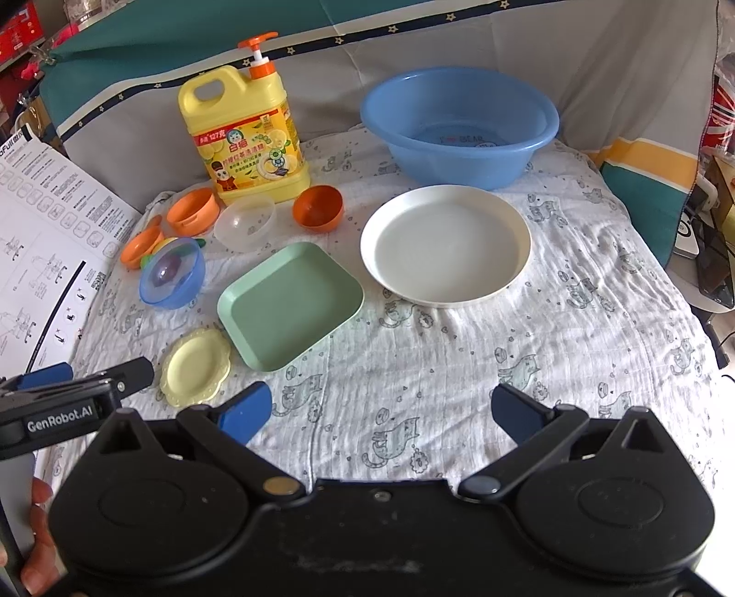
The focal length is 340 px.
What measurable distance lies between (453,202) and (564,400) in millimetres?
280

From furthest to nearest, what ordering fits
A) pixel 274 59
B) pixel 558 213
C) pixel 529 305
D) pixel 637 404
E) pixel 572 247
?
pixel 274 59 → pixel 558 213 → pixel 572 247 → pixel 529 305 → pixel 637 404

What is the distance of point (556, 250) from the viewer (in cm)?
35.1

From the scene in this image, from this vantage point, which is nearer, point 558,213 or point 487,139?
point 558,213

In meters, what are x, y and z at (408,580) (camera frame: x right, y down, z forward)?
(0.004, 0.039, 0.036)

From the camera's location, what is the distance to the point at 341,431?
0.271 meters

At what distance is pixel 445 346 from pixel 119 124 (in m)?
0.762

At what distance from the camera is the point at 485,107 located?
1.593 ft

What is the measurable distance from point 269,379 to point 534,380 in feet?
0.796

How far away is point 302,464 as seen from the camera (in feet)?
0.842

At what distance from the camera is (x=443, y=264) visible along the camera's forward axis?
1.192 feet

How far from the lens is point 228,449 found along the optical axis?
0.065 metres

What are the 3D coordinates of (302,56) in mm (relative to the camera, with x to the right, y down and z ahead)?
(-135, -427, 468)

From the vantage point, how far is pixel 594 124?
452 millimetres

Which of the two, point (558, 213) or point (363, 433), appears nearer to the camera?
point (363, 433)

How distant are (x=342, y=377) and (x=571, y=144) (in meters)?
0.552

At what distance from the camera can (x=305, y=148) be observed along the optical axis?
20.82 inches

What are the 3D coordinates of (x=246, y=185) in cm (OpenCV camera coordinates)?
(-19.9, -17.5, 46.0)

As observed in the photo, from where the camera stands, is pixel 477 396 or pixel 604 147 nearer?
pixel 477 396

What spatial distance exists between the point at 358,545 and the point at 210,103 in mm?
501

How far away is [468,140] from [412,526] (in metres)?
0.561

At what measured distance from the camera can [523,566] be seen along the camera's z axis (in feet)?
0.117

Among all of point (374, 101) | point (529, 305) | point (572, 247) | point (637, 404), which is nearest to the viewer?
point (637, 404)
